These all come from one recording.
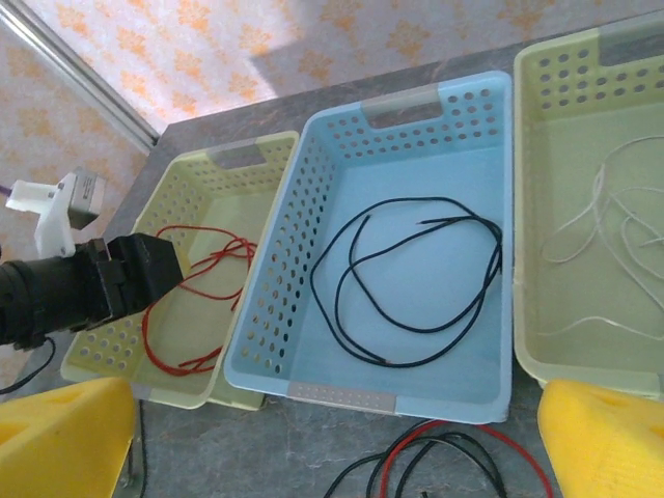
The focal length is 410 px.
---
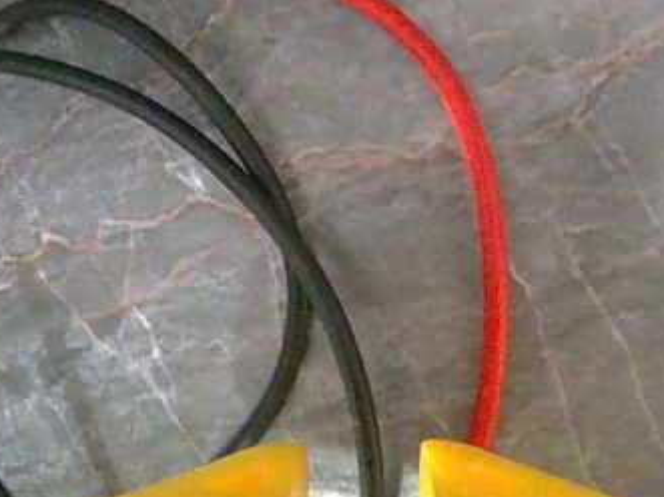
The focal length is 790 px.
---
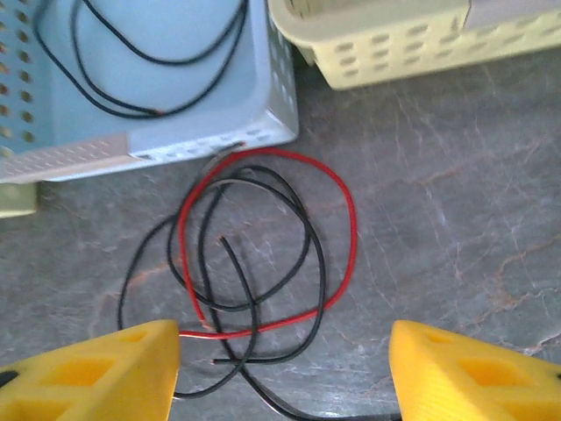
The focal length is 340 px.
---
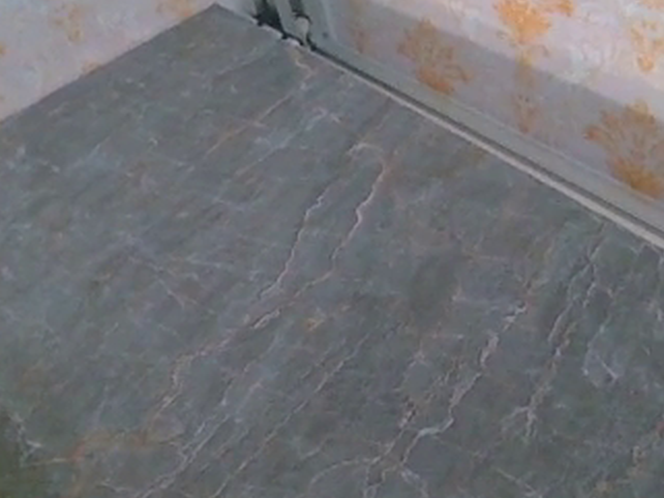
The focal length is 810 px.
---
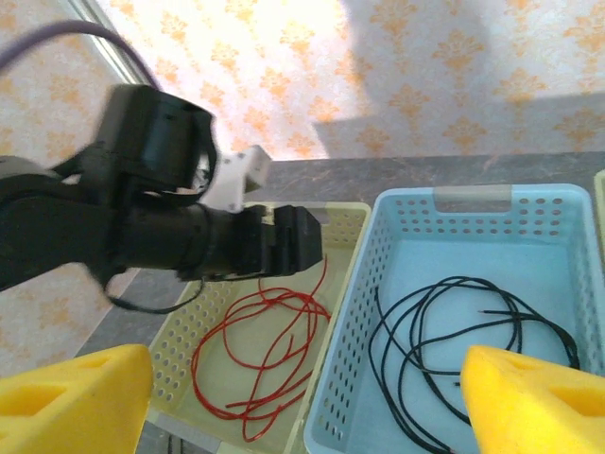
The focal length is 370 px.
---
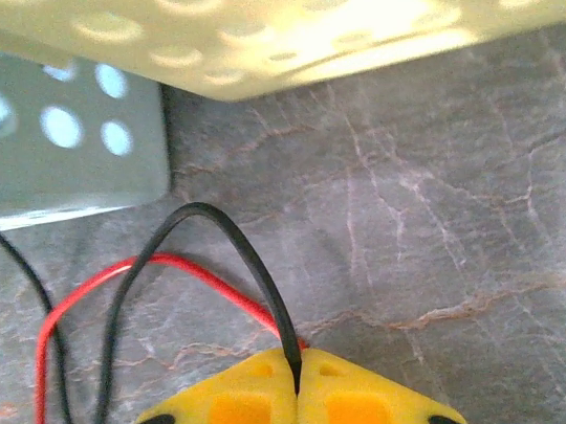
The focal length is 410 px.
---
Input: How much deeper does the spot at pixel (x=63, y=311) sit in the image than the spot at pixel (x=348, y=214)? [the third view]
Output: My estimate is 5.9cm.
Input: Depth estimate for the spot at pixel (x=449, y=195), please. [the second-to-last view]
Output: It's roughly 41.2cm from the lens.
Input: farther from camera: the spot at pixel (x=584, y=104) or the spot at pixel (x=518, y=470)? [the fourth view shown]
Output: The spot at pixel (x=584, y=104) is further away.
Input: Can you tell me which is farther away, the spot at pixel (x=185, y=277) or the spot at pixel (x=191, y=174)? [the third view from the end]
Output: Probably the spot at pixel (x=191, y=174).
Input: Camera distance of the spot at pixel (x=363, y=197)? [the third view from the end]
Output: It's about 34.9cm away.
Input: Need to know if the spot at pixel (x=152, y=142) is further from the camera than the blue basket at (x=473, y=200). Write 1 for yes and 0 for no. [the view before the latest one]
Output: 0
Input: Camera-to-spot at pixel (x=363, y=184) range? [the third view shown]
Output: 19.6cm or so.
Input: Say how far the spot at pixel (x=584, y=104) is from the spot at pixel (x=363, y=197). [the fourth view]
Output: approx 12.1cm
